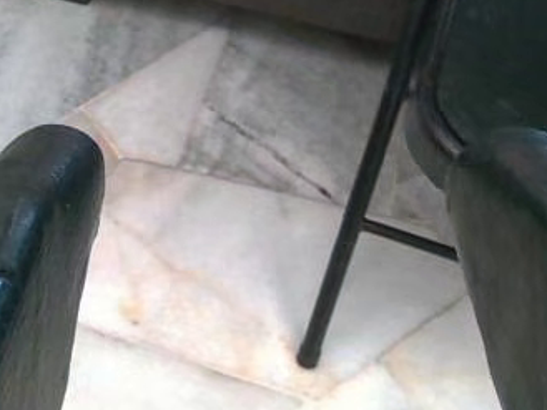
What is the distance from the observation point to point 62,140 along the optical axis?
0.09 m

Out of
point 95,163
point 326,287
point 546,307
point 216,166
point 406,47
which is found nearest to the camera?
point 546,307

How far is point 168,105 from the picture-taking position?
92.3 centimetres

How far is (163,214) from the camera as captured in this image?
83.6 centimetres

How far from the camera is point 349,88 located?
960 millimetres

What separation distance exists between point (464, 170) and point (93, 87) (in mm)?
894

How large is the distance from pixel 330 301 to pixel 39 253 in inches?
25.54

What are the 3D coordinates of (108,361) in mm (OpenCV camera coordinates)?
(-180, 169, 740)

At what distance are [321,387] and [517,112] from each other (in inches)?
16.08

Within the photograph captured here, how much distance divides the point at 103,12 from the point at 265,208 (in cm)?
42.5

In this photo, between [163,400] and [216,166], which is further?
[216,166]

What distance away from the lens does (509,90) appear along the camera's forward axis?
0.45 metres

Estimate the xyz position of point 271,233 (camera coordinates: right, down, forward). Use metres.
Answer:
(-0.004, 0.033, 0.834)

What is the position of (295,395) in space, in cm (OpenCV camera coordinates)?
(2.1, 20.0, 73.6)

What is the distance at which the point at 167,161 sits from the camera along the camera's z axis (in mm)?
875

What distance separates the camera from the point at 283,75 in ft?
3.16

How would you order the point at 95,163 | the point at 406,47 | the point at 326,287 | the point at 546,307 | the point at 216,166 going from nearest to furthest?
1. the point at 546,307
2. the point at 95,163
3. the point at 406,47
4. the point at 326,287
5. the point at 216,166

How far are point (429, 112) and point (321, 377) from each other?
0.39 m

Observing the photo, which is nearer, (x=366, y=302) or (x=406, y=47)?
(x=406, y=47)

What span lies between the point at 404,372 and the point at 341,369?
0.223 ft

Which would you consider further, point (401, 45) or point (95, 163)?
point (401, 45)

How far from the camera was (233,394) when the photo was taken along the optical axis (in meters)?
0.73

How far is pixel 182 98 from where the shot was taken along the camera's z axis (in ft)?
3.06
